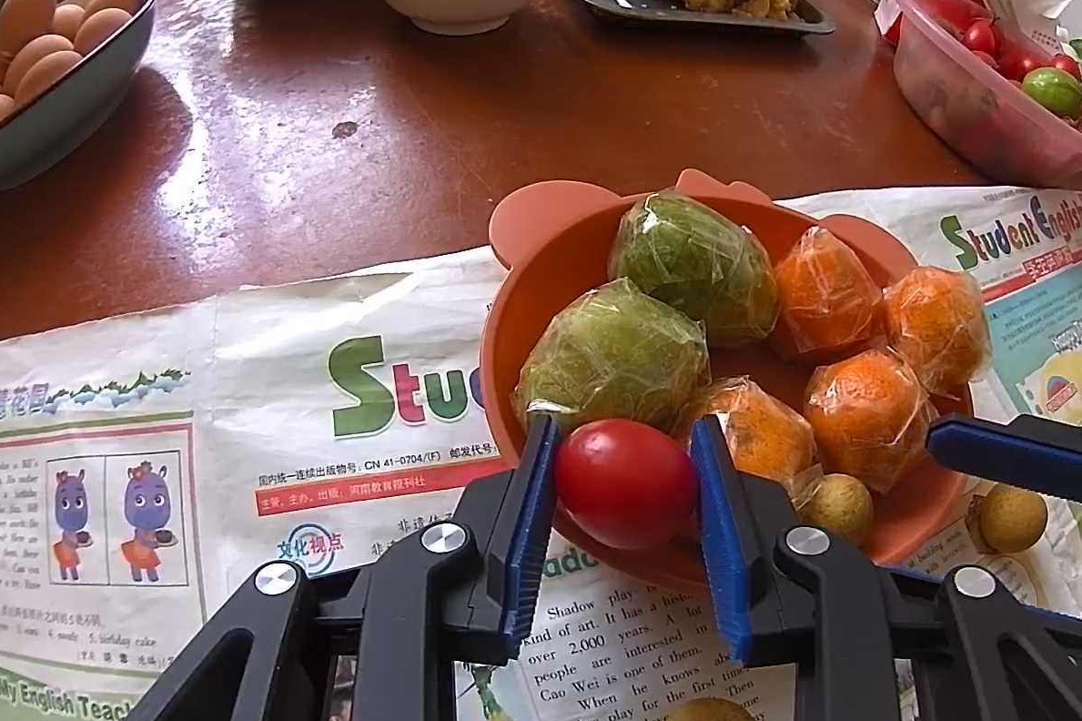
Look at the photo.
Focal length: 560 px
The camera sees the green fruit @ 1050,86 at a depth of 27cm.
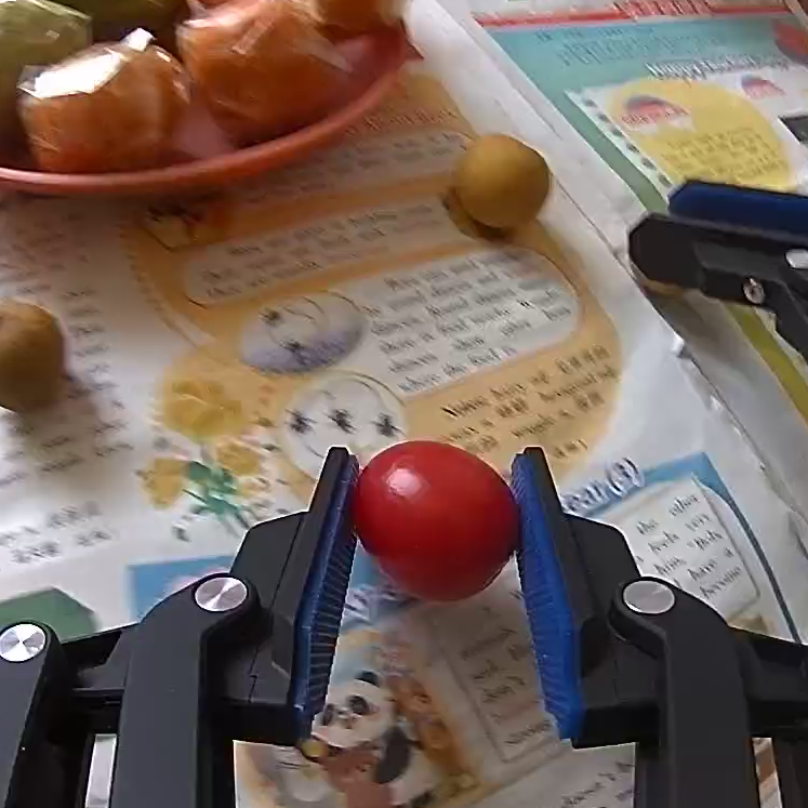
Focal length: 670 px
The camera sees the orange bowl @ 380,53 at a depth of 18cm.
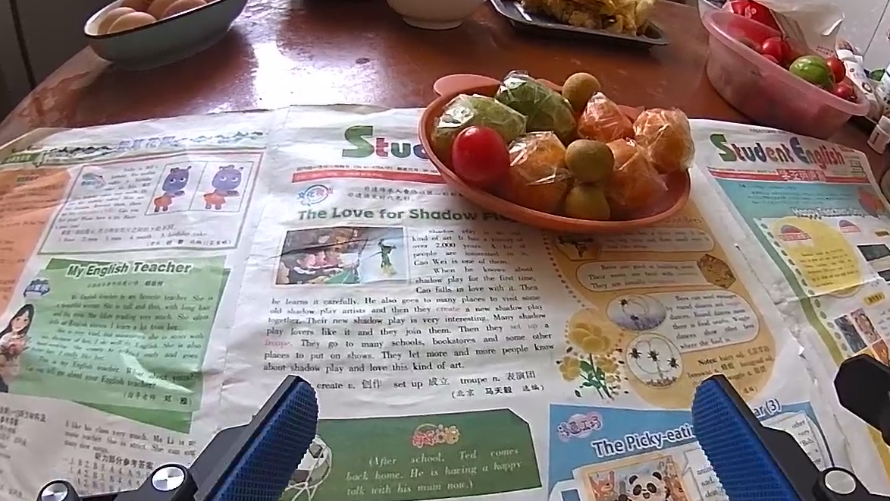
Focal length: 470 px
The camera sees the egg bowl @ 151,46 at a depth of 29cm.
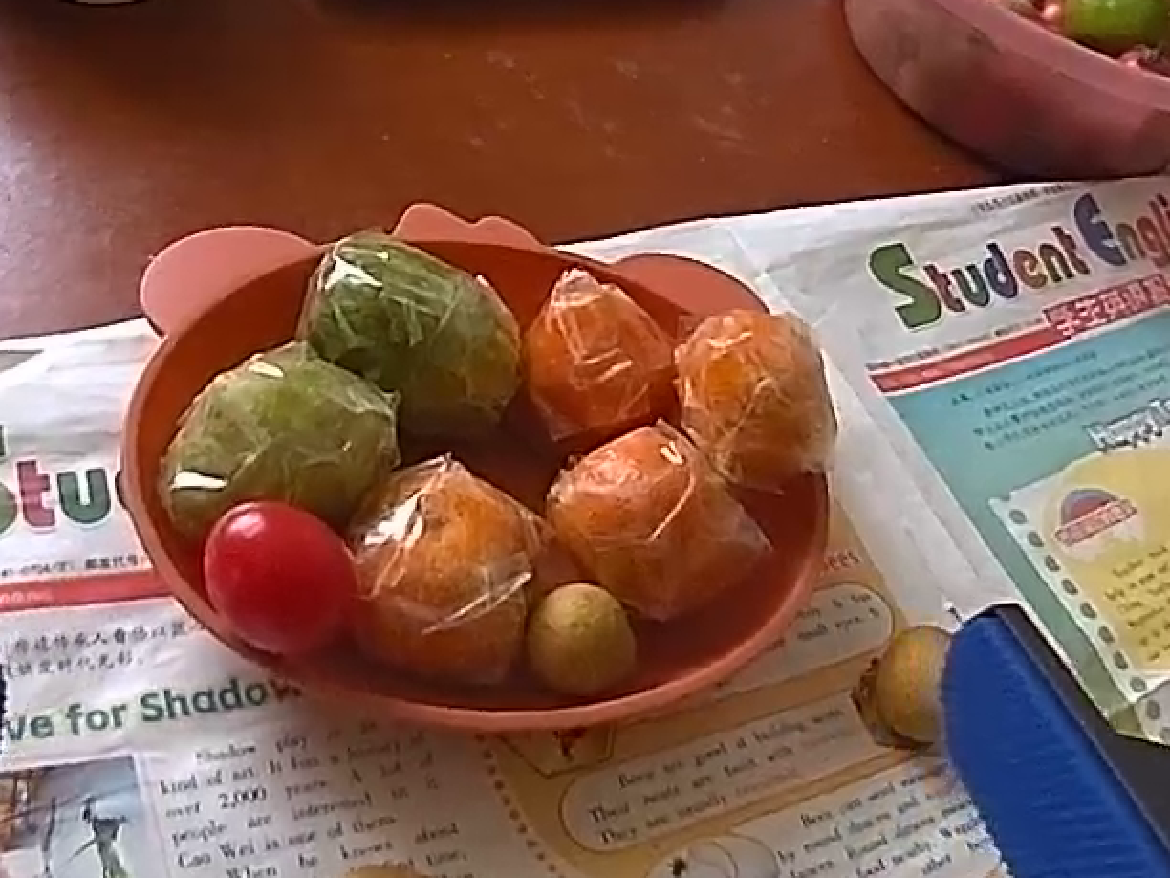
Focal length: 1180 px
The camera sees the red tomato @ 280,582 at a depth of 21cm.
